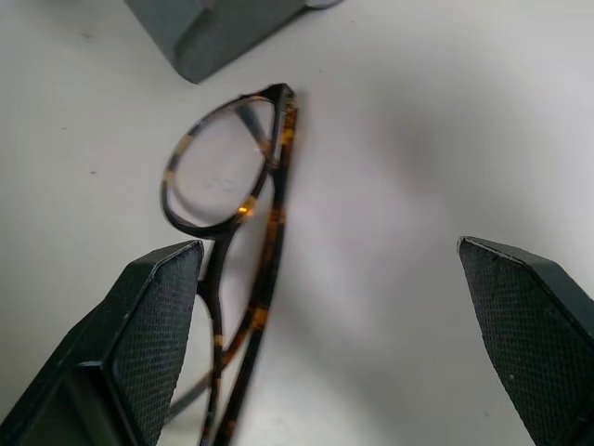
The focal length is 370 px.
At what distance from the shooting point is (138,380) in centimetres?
6.3

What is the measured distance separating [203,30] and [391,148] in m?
0.081

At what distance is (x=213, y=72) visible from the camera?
0.144m

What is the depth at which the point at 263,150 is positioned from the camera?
0.452 ft

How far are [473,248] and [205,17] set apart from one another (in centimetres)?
11.5

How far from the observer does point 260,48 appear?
148 mm

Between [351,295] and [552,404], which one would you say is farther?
[351,295]

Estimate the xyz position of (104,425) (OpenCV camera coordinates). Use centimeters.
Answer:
(-3.0, 3.2, 5.8)

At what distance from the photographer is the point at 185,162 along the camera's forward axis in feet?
0.446

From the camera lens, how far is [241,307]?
12.4 centimetres

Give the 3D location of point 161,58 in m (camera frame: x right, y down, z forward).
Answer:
(-0.053, -0.067, 0.146)

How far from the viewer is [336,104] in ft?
0.469

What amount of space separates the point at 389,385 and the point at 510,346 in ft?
0.162

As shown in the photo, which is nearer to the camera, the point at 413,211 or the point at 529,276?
the point at 529,276

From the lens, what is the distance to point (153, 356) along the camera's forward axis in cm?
6.9

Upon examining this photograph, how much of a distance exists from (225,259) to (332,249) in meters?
0.038

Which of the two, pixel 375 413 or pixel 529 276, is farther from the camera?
pixel 375 413

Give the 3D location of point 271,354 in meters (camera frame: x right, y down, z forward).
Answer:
(-0.007, 0.044, 0.121)

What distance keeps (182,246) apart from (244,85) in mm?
81

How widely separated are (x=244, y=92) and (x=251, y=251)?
0.063 metres

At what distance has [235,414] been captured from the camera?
116mm
